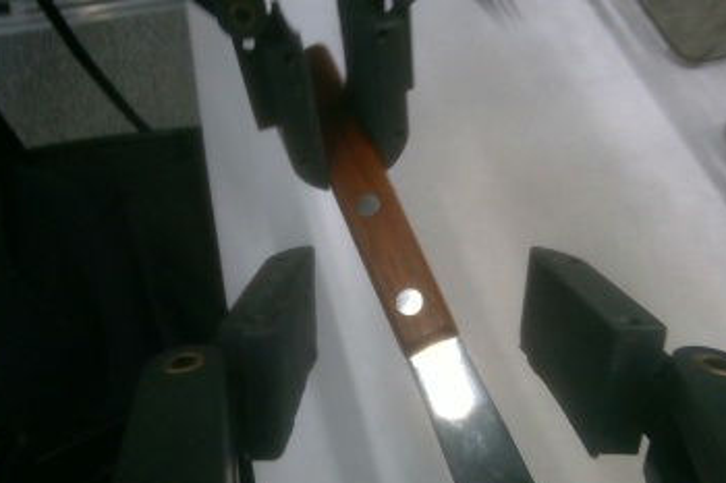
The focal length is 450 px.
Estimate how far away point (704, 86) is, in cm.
22.5
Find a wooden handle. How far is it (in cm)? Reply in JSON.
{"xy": [420, 320], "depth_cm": 9.5}
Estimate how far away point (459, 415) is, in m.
0.086
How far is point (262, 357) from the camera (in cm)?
6.8
